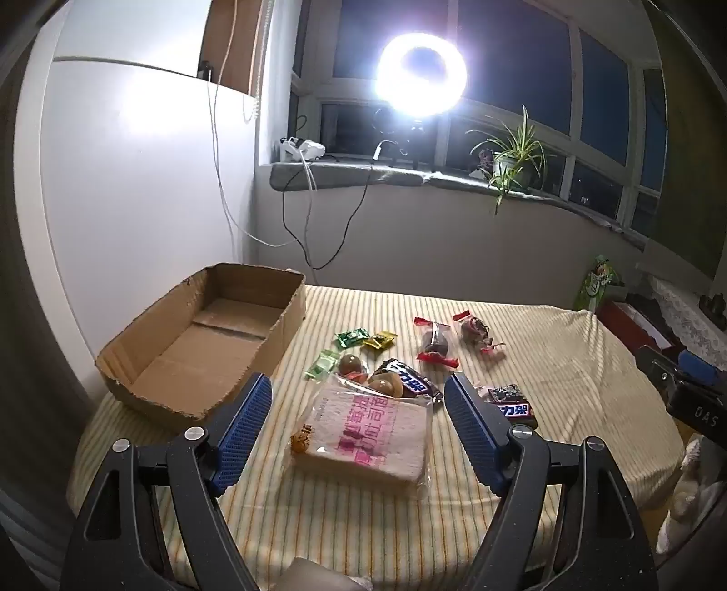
**Question:** closest to cam between the surface at (398, 479) and the surface at (565, 188)?
**Answer:** the surface at (398, 479)

**Question:** So which is further, the surface at (563, 387) or the surface at (214, 291)?
**Answer:** the surface at (214, 291)

**Question:** Which one's nearer, the surface at (544, 344) or the surface at (571, 210)?
**Answer:** the surface at (544, 344)

**Question:** At what distance from the camera does the surface at (472, 305) appear?
**Answer:** roughly 47.0 centimeters

**Question:** What distance separates the surface at (214, 291) from the surface at (544, 344)?
**Answer:** roughly 54.5 centimeters

